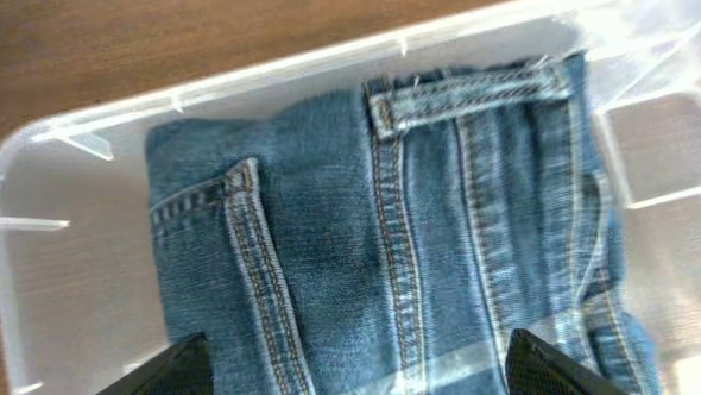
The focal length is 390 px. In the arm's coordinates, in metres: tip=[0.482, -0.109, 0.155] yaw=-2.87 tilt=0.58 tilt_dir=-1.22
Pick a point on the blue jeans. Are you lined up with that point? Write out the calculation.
Blue jeans: pixel (386, 227)
Going straight down, the gripper lands at: (366, 318)
Gap right in the image ≈ 0.008 m
Gap up in the image ≈ 0.035 m
Image right, in the arm's axes = (cos(yaw), sin(yaw)) = (cos(-2.87), sin(-2.87)) = (-0.963, -0.268)
Image up, in the arm's axes = (-sin(yaw), cos(yaw)) = (0.268, -0.963)
Move = gap right × image right + gap up × image up = 0.008 × (-0.963, -0.268) + 0.035 × (0.268, -0.963) = (0.002, -0.036) m
Goal = tip + move = (0.482, -0.109) + (0.002, -0.036) = (0.484, -0.145) m
Distance to move = √(0.002² + (-0.036)²) = 0.036 m
Lined up (within 0.02 m)? 0.036 ≥ 0.02, so no
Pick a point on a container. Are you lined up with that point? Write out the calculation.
Container: pixel (67, 226)
Going straight down, the gripper lands at: (366, 318)
Gap right in the image ≈ -0.219 m
Gap up in the image ≈ 0.045 m
Image right, in the arm's axes = (cos(yaw), sin(yaw)) = (cos(-2.87), sin(-2.87)) = (-0.963, -0.268)
Image up, in the arm's axes = (-sin(yaw), cos(yaw)) = (0.268, -0.963)
Move = gap right × image right + gap up × image up = -0.219 × (-0.963, -0.268) + 0.045 × (0.268, -0.963) = (0.223, 0.015) m
Goal = tip + move = (0.482, -0.109) + (0.223, 0.015) = (0.705, -0.094) m
Distance to move = √(0.223² + 0.015²) = 0.224 m
Lined up (within 0.02 m)? 0.224 ≥ 0.02, so no
